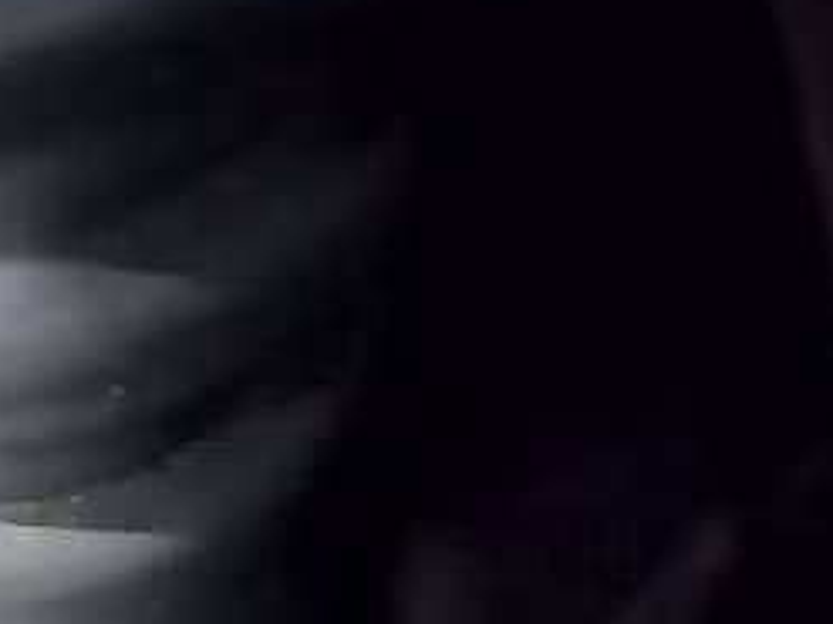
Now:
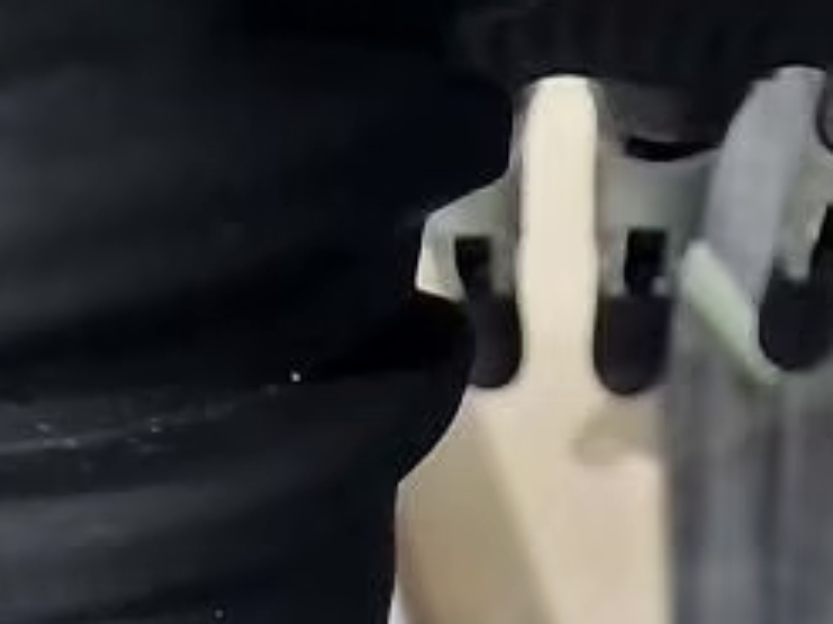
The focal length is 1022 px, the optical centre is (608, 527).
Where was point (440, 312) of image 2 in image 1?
on the gripper
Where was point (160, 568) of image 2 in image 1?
on the gripper
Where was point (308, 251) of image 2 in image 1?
on the gripper
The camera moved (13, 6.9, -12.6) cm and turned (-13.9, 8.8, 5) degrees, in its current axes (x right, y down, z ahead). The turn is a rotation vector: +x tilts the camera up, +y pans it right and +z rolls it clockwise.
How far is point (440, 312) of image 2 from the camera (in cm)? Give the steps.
Match in image 1: it moves with the camera, so can't triangulate
Depth by eye ≈ 6.7 cm
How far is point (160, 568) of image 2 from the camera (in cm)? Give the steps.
Match in image 1: it moves with the camera, so can't triangulate
Depth by eye ≈ 5.6 cm
